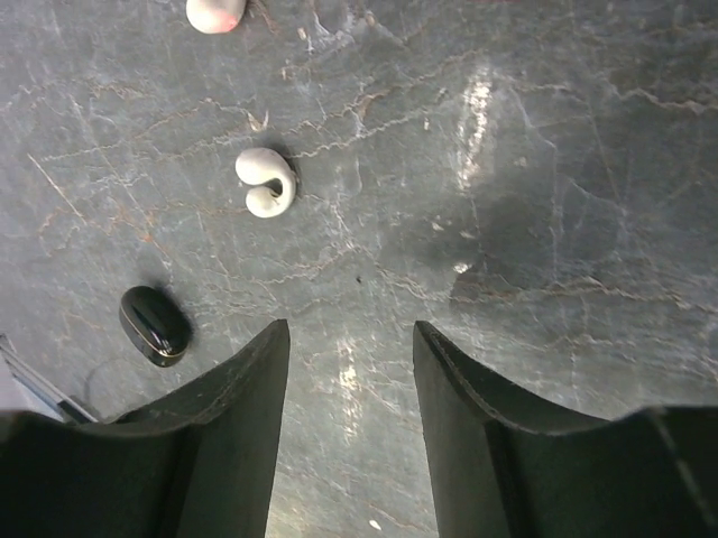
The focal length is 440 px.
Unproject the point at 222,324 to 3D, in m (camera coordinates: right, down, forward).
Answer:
(-0.078, 0.032, 0.254)

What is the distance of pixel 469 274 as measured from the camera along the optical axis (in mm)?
146

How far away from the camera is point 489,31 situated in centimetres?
11.3

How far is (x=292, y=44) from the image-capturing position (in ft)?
0.49

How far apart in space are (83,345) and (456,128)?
0.44 m

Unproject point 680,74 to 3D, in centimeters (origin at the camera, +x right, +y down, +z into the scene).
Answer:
(7.1, -4.3, 9.5)

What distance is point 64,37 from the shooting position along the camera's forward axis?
224mm

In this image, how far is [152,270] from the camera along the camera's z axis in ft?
0.91

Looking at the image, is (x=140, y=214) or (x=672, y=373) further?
(x=140, y=214)

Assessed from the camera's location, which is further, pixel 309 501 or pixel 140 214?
pixel 309 501

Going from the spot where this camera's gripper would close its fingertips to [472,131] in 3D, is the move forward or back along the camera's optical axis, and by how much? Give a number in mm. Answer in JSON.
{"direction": "back", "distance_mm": 23}

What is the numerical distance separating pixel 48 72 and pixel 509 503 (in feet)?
1.01

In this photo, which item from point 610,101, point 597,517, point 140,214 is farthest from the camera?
point 140,214

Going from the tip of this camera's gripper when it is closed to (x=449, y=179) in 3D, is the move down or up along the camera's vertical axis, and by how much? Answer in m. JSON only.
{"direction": "up", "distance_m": 0.049}

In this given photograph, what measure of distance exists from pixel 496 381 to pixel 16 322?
658mm

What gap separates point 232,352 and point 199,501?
0.21m

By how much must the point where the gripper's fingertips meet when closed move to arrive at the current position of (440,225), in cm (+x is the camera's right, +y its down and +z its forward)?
(2.9, -3.5, -0.4)

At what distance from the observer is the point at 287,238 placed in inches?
7.50

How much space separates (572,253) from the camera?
12.4 cm

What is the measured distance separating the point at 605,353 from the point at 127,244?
0.27 metres

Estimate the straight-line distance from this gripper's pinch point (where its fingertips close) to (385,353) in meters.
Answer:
0.04

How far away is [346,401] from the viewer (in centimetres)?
21.7

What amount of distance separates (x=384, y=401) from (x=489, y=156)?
4.79 inches

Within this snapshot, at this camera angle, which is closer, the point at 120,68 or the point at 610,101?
the point at 610,101

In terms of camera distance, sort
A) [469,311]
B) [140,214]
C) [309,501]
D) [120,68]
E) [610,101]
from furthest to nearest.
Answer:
[309,501] → [140,214] → [120,68] → [469,311] → [610,101]

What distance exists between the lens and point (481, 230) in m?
0.14

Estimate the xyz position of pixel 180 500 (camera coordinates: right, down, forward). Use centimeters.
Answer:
(-2.4, 3.1, 5.8)
